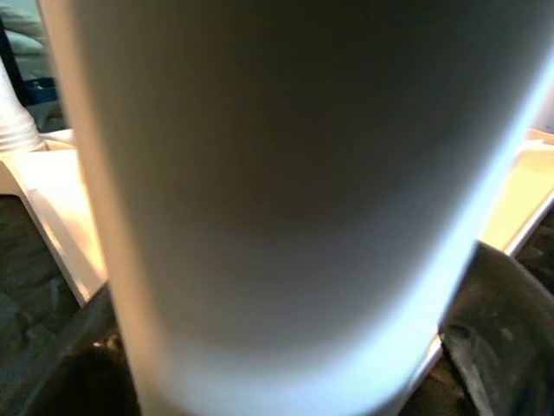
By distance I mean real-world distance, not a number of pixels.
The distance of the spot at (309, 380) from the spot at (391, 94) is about 54 millimeters.
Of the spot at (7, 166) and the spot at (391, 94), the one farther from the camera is the spot at (7, 166).
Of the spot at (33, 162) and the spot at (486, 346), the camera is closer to the spot at (486, 346).
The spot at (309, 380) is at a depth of 68 millimeters.
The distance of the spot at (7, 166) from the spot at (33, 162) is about 15 millimeters.
